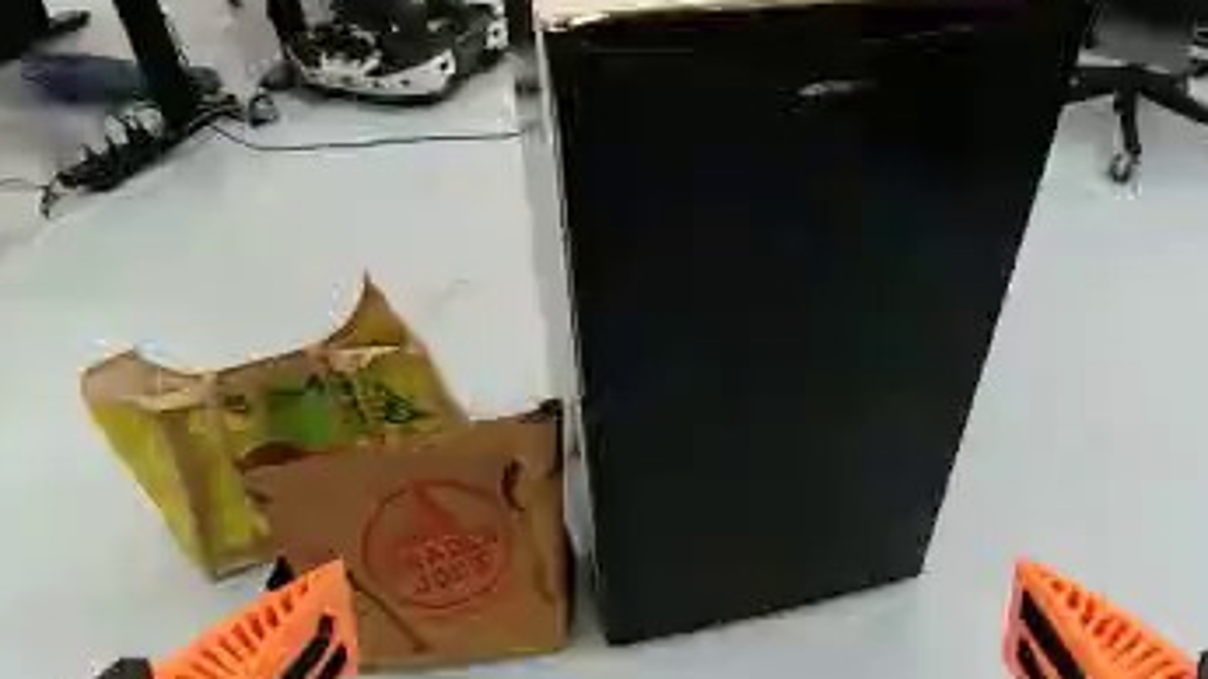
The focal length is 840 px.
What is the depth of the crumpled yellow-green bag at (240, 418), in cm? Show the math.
True span ≈ 42.6 cm
Opposite edges: (142, 487), (392, 313)
Span in the image = √((392 - 142)² + (487 - 313)²) = 305 px
Distance = focal length · true span / span in the image = 840 · 42.6 / 305 = 117.3 cm
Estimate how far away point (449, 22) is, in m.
2.59
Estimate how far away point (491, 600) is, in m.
1.05
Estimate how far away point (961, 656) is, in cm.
108.5
